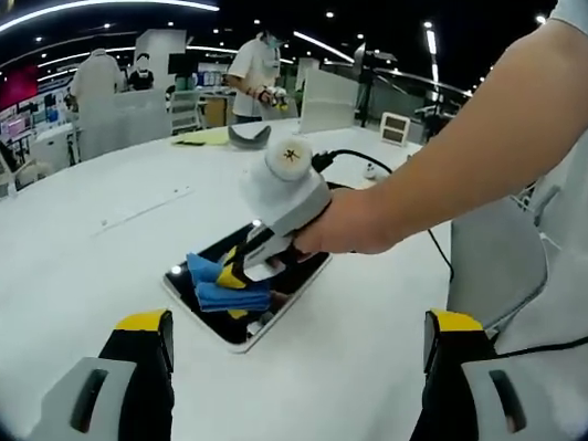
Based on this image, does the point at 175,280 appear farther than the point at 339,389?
Yes

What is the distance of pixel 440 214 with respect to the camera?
0.155 meters

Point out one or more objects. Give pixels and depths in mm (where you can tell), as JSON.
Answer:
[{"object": "black cable", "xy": [363, 156]}, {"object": "blue cleaning cloth", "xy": [214, 289], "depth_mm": 276}, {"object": "dark rectangular mirror", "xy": [218, 323]}, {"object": "white round table", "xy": [70, 250]}, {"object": "yellow sheet", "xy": [200, 136], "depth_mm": 975}]

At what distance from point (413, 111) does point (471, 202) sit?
19.757 ft

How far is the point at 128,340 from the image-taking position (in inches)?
2.70

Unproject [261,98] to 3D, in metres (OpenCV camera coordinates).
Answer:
(-0.224, -0.831, 1.444)

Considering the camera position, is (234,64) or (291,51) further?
(291,51)

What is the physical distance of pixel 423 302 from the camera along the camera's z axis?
31.2cm

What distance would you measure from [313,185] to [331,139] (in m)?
1.061

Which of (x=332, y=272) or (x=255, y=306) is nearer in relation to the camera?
(x=255, y=306)

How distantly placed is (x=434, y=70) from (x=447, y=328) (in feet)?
21.804

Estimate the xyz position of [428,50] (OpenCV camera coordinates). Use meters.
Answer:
(3.067, -3.812, 3.593)

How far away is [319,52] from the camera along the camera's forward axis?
5.139 m

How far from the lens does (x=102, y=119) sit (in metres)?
0.695

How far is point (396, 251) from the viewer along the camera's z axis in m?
0.419

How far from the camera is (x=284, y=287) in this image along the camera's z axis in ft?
1.038

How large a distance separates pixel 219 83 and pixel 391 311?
20.662 feet

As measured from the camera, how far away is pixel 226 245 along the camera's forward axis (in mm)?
373
